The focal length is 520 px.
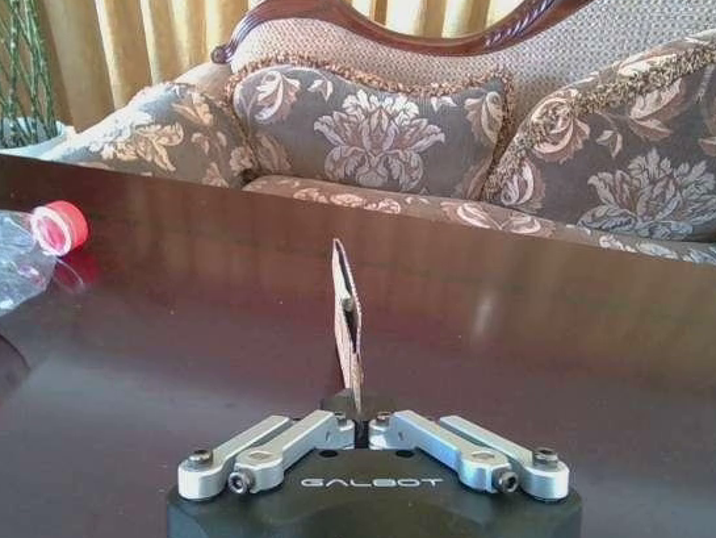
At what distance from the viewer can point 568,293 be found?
0.338m

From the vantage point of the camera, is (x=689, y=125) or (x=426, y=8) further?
(x=426, y=8)

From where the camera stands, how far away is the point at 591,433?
25.0cm

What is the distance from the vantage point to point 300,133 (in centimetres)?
129.0

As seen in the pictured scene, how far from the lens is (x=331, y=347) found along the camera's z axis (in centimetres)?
28.7

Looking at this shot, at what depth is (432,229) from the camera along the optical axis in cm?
39.5

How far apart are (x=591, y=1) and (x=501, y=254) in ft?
4.057

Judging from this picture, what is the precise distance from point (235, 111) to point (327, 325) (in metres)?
1.139

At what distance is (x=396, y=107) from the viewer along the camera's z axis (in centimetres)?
128.3

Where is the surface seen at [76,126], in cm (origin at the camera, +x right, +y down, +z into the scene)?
(-130.4, -66.0, 232.3)

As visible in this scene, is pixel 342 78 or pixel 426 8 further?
pixel 426 8

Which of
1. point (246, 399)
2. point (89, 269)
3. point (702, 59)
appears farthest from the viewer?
point (702, 59)

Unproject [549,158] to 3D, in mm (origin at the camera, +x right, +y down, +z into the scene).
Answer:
(439, -253, 1211)

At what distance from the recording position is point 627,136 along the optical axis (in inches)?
46.12

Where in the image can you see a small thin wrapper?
(347,312)

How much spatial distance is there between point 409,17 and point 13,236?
6.070 ft

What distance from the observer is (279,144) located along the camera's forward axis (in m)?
1.310

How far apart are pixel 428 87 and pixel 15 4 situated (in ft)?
4.040
